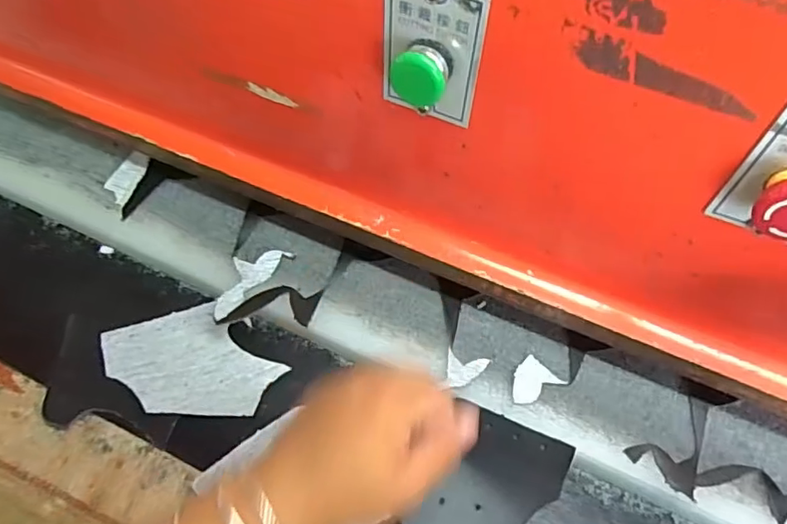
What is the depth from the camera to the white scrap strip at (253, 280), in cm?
50.5
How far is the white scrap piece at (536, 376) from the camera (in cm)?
47.2
